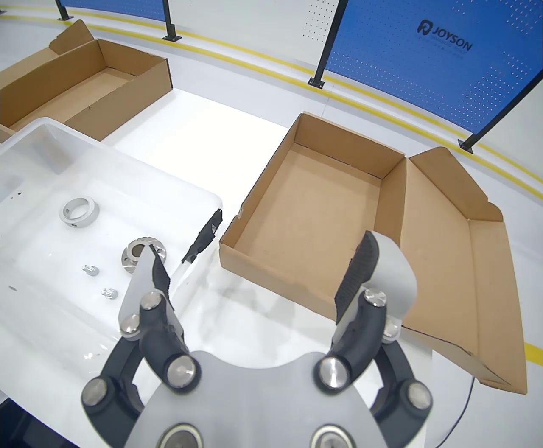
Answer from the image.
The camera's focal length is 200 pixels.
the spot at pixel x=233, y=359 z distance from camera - 24.1 cm.
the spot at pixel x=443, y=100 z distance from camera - 146.1 cm.
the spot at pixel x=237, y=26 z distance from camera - 150.6 cm.
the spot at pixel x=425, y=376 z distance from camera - 26.1 cm.
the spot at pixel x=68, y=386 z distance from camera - 20.5 cm.
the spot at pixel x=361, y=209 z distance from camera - 37.4 cm.
